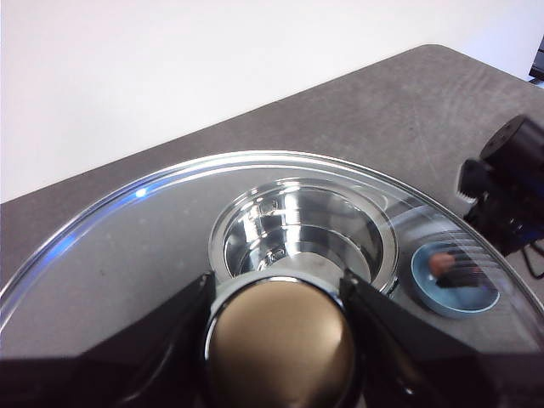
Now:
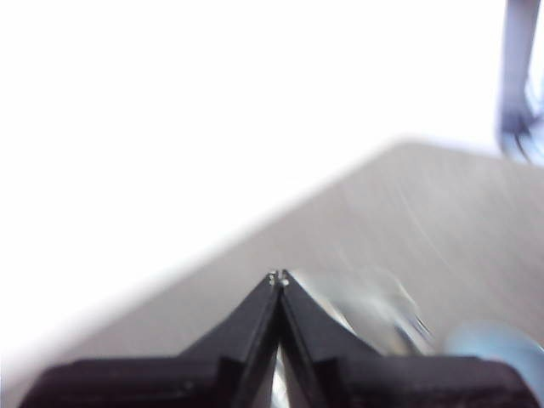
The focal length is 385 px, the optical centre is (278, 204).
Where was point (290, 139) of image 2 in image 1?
[317, 39]
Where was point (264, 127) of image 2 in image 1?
[293, 21]
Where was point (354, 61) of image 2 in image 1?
out of view
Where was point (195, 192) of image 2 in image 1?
[213, 79]
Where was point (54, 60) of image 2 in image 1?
out of view
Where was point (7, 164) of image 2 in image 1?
[31, 17]
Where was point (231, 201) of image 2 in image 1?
[247, 95]
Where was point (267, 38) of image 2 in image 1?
out of view
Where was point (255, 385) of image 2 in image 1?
on the gripper
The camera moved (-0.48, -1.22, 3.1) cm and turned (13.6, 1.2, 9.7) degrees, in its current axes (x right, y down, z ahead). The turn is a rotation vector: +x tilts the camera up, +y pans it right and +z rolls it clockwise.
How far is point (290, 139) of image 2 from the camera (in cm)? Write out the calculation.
Same point in image 1: (317, 39)
Lens distortion: small
Corrected for the turn = (317, 39) rotated by (-13.6, -1.2, -9.7) degrees = (288, 135)
Parallax in y = 135 - 139 = -4 px, too small to triangulate
Estimated depth ~ 98.1 cm
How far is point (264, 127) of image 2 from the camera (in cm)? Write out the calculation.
Same point in image 1: (293, 21)
Lens distortion: small
Corrected for the turn = (293, 21) rotated by (-13.6, -1.2, -9.7) degrees = (263, 124)
Parallax in y = 124 - 127 = -3 px, too small to triangulate
Estimated depth ~ 91.9 cm
